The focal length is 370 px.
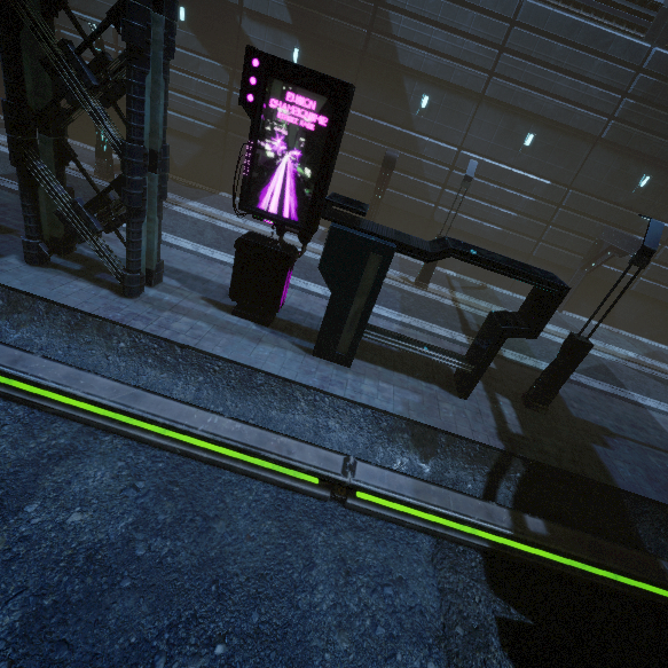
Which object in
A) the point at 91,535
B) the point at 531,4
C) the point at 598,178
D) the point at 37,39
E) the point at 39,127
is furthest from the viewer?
the point at 598,178

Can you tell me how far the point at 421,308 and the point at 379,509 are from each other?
9355 millimetres

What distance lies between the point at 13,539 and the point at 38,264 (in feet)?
23.0

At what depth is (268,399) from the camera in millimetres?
8713

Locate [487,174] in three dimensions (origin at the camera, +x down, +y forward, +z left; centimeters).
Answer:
(-819, 1900, -794)

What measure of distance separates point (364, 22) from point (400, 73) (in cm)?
259

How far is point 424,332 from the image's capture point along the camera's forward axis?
13.2 metres

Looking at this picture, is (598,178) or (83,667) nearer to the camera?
(83,667)

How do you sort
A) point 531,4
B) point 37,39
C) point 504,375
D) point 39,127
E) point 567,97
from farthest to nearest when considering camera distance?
point 567,97 > point 531,4 > point 504,375 > point 39,127 > point 37,39

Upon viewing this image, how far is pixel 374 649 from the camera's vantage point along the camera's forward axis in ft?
18.0

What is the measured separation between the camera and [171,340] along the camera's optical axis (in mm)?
8737

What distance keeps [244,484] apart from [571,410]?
10196mm

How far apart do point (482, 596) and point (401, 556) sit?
163cm

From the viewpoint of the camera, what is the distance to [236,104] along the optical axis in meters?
19.3

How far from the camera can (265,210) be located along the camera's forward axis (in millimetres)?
9110

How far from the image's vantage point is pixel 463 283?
20.2 meters

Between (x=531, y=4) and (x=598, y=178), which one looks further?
(x=598, y=178)

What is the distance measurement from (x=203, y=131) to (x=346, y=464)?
19.9 m

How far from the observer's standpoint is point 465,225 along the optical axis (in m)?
20.3

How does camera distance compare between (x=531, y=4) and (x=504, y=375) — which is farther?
(x=531, y=4)

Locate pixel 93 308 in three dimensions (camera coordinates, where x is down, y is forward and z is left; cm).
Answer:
(-58, 888, 572)

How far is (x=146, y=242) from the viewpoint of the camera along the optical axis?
9.38 metres

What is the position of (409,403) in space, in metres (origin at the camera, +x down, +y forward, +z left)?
(1.80, 9.26, -1.93)
